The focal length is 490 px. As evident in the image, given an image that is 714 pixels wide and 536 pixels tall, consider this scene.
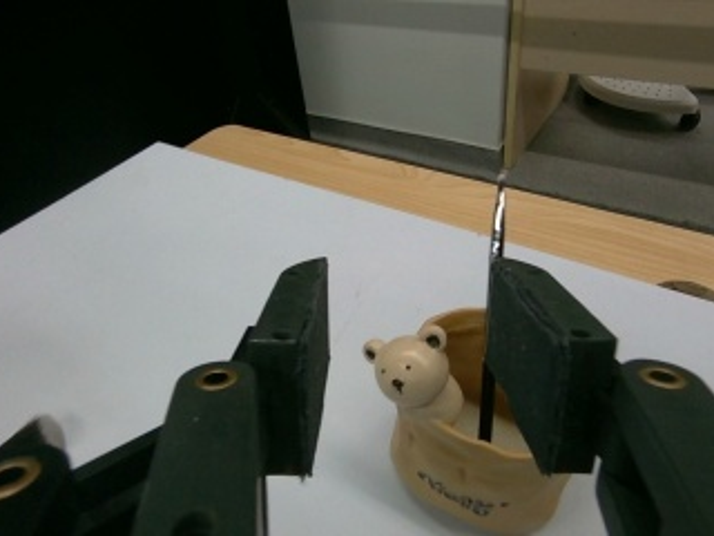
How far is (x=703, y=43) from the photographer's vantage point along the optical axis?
3.578ft

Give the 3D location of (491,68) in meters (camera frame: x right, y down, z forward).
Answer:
(0.382, -0.564, 1.356)

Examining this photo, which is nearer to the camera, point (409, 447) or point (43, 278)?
point (409, 447)

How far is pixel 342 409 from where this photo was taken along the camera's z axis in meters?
0.275

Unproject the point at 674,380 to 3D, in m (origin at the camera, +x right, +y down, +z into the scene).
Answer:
(0.045, 0.016, 0.067)

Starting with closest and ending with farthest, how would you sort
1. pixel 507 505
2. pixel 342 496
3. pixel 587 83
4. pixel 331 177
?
pixel 507 505 < pixel 342 496 < pixel 331 177 < pixel 587 83

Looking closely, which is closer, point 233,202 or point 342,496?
point 342,496

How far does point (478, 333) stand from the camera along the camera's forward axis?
0.724 ft

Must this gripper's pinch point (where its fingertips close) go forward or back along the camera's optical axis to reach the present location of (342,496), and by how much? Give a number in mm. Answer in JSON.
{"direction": "forward", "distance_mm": 126}

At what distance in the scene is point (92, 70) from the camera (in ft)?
4.026

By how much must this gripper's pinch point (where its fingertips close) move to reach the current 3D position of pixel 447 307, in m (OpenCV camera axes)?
(0.049, 0.019, 0.209)

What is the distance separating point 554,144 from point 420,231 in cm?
145.7

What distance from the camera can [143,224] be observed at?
0.447 meters

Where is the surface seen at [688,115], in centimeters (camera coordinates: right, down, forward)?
(109.4, -50.5, 156.1)

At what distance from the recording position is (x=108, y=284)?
38.8 cm

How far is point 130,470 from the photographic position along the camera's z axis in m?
0.065

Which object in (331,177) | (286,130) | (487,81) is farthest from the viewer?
(286,130)

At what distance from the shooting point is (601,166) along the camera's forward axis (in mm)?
1499

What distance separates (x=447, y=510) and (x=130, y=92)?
4.657 feet

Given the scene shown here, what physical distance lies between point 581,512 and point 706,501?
0.204m

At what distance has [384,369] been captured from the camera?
0.573 ft

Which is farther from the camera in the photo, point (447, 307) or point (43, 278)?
point (43, 278)

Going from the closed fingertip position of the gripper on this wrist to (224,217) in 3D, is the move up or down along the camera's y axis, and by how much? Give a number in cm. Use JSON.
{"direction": "up", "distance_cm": 5.1}

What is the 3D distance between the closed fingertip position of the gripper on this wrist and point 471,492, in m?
0.118

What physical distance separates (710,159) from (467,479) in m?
1.697

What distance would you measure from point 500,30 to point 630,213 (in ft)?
2.014

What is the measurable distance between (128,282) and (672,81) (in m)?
1.329
